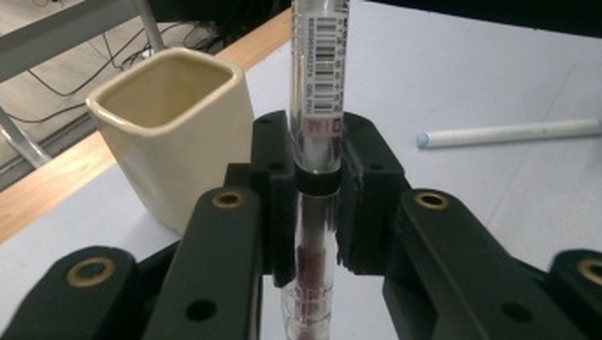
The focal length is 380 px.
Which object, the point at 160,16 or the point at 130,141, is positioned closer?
the point at 130,141

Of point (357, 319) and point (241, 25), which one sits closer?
point (357, 319)

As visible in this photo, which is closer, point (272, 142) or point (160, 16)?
point (272, 142)

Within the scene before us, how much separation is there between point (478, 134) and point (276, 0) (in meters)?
1.35

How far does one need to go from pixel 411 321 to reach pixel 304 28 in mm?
67

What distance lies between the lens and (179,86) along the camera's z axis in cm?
27.9

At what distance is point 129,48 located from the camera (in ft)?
6.66

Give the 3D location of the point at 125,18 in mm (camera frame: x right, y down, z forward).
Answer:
(-800, -691, 1707)

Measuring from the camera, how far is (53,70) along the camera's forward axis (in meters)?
1.91

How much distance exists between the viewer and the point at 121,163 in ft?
0.81

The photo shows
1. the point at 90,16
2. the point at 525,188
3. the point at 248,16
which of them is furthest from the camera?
the point at 248,16

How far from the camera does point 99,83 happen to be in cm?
178.3

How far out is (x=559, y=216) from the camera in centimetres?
26.6

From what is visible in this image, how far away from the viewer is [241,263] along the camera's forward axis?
6.2 centimetres

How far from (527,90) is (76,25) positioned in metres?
1.70

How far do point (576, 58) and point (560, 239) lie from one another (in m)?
0.25

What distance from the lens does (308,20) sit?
0.09m

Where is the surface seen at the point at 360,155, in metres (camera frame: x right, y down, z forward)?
(0.014, -0.003, 0.091)

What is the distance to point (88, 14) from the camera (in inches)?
61.29

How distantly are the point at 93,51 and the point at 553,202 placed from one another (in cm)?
230.6

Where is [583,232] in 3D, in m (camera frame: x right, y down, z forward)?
(0.184, 0.041, 0.255)

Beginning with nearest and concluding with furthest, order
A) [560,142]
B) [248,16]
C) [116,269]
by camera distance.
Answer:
1. [116,269]
2. [560,142]
3. [248,16]

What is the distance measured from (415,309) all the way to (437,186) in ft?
0.76
